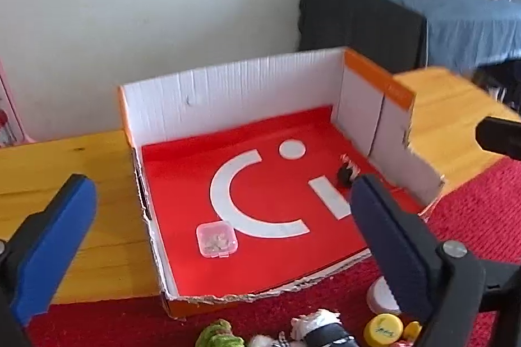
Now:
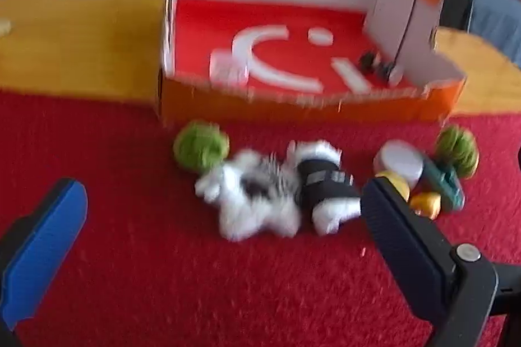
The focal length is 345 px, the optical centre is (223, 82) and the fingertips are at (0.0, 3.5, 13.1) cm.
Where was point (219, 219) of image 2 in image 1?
out of view
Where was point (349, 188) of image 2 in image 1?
out of view
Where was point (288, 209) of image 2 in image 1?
out of view
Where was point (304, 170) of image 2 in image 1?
[310, 342]
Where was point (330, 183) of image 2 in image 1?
out of view
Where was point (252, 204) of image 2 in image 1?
out of view
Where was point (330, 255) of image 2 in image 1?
out of view
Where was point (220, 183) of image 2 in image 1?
out of view
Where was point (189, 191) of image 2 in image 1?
out of view
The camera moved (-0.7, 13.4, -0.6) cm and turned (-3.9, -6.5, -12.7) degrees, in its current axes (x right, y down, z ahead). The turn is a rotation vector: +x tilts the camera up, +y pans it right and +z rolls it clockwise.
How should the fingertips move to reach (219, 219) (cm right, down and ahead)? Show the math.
Match in image 1: out of view, so can't triangulate
Depth by eye ≈ 18.0 cm
Right of the camera ≈ -0.2 cm
Down from the camera ≈ 7.5 cm
Offset = (right, down, depth) − fingertips = (-0.2, 7.5, 18.0) − (0.0, 3.5, 13.1) = (-0.2, 4.0, 4.9) cm
If I closed now, would that point be between the fingertips? no
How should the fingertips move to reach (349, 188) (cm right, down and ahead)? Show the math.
Match in image 1: out of view, so can't triangulate
Depth by eye ≈ 19.2 cm
Right of the camera ≈ 7.6 cm
Down from the camera ≈ 6.4 cm
Offset = (right, down, depth) − fingertips = (7.6, 6.4, 19.2) − (0.0, 3.5, 13.1) = (7.6, 2.9, 6.1) cm
If I closed now, would that point be between the fingertips? no
